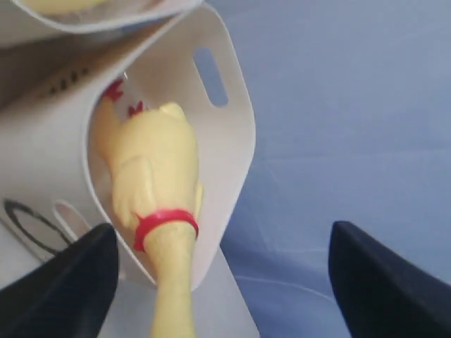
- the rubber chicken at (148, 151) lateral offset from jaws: 5.7 cm to the left
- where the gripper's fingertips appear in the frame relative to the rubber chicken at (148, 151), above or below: below
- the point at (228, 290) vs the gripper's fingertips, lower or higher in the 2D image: lower
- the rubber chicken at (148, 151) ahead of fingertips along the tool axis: 15.2 cm
